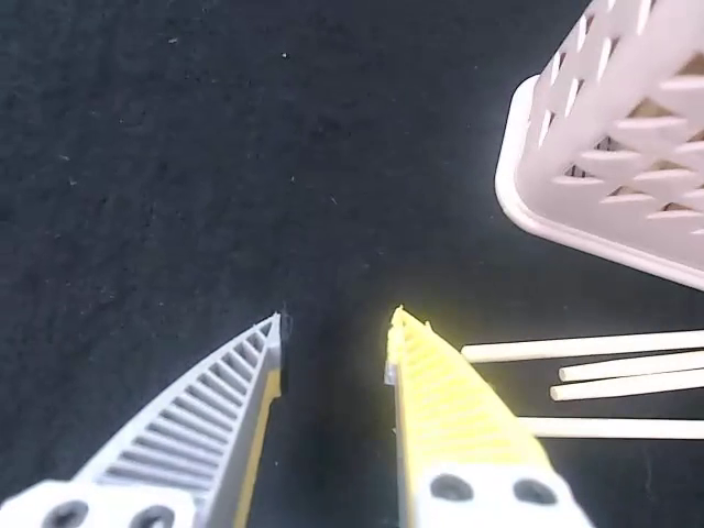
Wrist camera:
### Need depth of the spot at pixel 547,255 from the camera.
7.2 in

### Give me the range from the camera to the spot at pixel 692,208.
6.0 in

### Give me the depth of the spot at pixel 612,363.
6.7 in

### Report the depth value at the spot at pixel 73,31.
7.3 in

